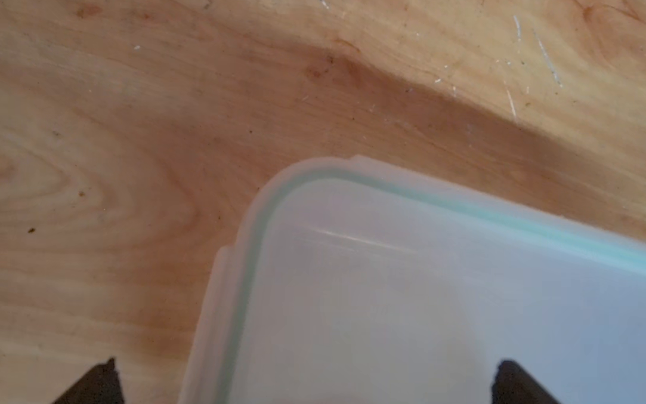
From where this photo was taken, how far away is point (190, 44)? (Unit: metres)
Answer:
about 0.163 m
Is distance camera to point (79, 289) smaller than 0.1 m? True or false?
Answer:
false
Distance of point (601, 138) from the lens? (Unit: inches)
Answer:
about 9.1 in
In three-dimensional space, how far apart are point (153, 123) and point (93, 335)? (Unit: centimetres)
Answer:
about 7.6 cm
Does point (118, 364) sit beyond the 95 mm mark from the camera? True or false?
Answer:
true
